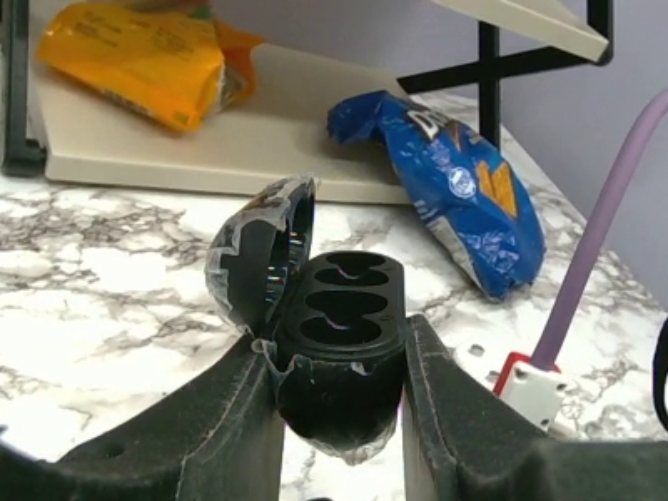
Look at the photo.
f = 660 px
Quick one: pixel column 623, row 338 or pixel column 44, row 24, which is farther out from the camera?
pixel column 623, row 338

Estimate how far from the lens pixel column 541, row 5 is.
595 mm from the camera.

Check if pixel column 371, row 336 is closer to camera than pixel column 67, row 167. Return a boolean.
True

How much distance separates the camera from pixel column 167, row 40?
About 509 mm from the camera.

How far does pixel column 139, row 263 lie from the point of view of this shot?
That's 468 mm.

Quick check: how far is pixel column 167, row 40 from pixel column 67, row 167?
It comes to 124 mm.

